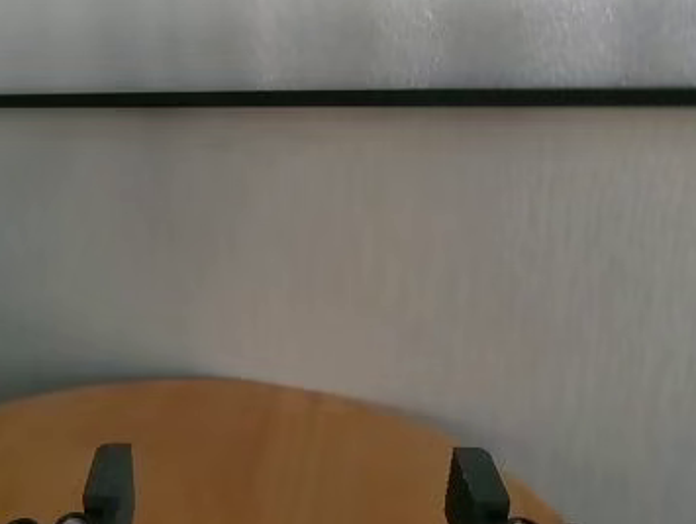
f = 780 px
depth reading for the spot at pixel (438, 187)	21.4 inches
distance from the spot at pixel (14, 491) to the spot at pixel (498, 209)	15.3 inches
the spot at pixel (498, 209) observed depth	21.1 inches
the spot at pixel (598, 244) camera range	20.6 inches
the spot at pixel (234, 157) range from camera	23.3 inches
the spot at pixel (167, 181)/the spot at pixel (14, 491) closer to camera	The spot at pixel (14, 491)
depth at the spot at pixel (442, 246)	22.0 inches
